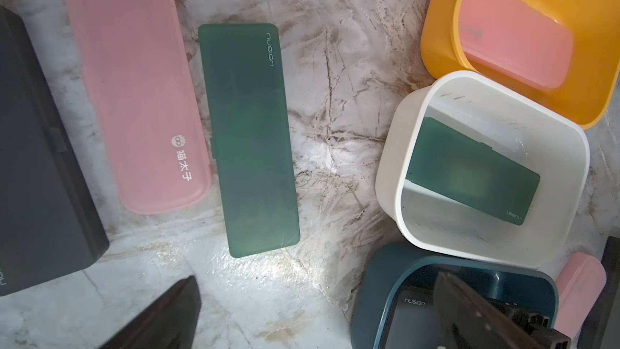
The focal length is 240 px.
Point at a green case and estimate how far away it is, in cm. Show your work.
Position in the image: (473, 174)
Endpoints: (460, 202), (484, 144)
Size in the image = sqrt((484 - 460)**2 + (202 - 144)**2) = 63 px
True size ~ 7.2 cm
Depth = focal length * true size / size in the image = 240 * 7.2 / 63 = 27.4 cm
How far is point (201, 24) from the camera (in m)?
0.224
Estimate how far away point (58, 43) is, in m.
0.198
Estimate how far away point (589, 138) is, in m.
0.385
